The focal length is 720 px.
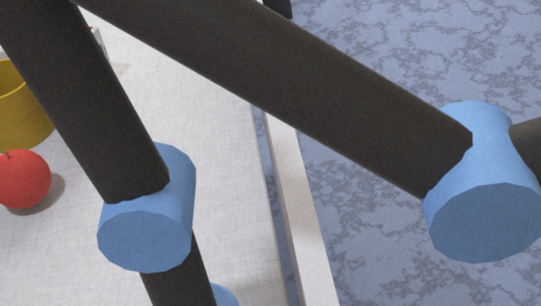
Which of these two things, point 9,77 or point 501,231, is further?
point 9,77

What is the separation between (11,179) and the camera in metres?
0.729

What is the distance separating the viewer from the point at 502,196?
1.188 ft

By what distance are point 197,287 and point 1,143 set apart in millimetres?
409

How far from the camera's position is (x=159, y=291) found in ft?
1.725

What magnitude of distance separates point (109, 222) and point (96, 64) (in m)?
0.108

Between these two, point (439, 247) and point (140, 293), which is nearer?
point (439, 247)

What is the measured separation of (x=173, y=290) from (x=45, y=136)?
403mm

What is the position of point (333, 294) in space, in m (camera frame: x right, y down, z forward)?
(0.040, 0.089, 0.454)

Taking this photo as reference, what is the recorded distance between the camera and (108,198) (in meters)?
0.465

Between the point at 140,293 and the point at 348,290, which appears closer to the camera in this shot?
the point at 140,293

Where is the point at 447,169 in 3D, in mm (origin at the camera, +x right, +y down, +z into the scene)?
(92, 8, 374)

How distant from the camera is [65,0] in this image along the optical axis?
1.273 ft

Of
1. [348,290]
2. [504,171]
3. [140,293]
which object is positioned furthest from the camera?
[348,290]

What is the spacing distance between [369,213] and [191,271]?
1.203 metres

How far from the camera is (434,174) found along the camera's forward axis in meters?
0.375

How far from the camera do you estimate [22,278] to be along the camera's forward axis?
2.275 feet

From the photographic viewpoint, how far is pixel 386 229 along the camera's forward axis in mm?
1645

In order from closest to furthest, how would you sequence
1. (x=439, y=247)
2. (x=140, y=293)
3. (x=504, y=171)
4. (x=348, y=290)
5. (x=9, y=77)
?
(x=504, y=171)
(x=439, y=247)
(x=140, y=293)
(x=9, y=77)
(x=348, y=290)

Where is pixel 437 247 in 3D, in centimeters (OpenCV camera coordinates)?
(9.0, 5.1, 38.7)

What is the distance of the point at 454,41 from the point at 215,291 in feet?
5.671

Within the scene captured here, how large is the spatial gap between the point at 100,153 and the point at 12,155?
1.149ft

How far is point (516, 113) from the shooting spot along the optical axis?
73.91 inches
